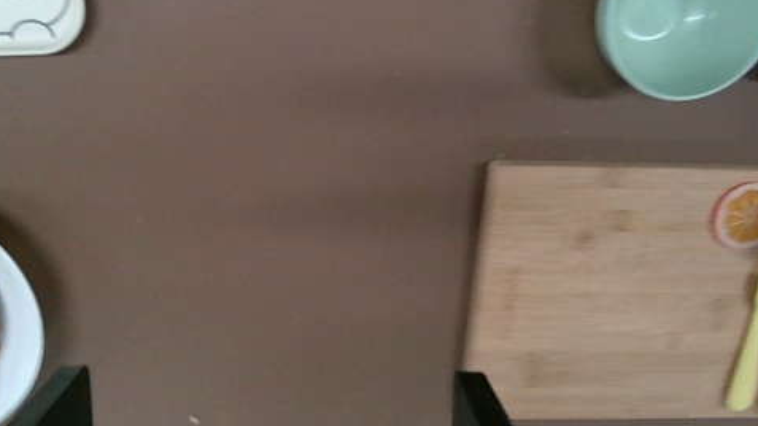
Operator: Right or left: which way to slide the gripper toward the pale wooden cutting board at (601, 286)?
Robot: right
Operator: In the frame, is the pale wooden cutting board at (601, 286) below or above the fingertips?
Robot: above
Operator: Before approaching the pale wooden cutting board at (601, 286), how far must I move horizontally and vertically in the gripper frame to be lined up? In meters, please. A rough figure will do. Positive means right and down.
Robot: (0.25, 0.09)
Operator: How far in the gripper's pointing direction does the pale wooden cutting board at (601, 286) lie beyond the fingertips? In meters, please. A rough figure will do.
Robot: 0.34
